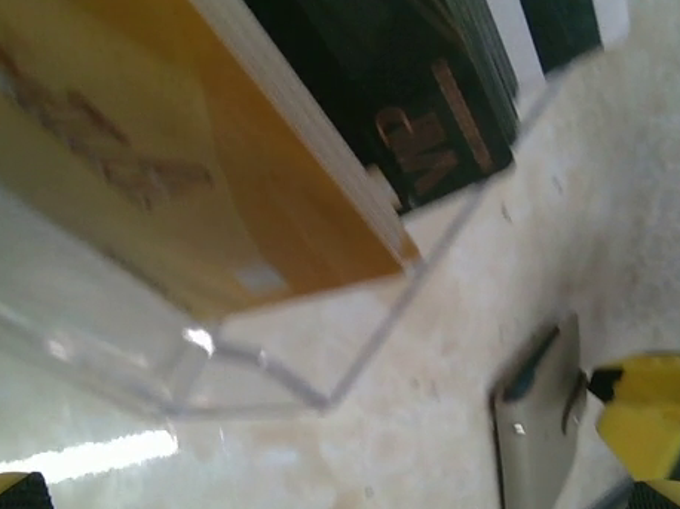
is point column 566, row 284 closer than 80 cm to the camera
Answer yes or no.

Yes.

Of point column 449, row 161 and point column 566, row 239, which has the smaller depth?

Point column 449, row 161.

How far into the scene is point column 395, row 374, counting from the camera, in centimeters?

About 20.7 cm.

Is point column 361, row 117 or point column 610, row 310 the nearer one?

Point column 361, row 117.

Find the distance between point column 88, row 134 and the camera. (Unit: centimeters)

About 8.7 cm.

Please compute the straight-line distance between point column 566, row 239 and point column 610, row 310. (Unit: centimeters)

About 10.9 cm.

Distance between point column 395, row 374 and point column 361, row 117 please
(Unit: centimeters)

About 12.2 cm.

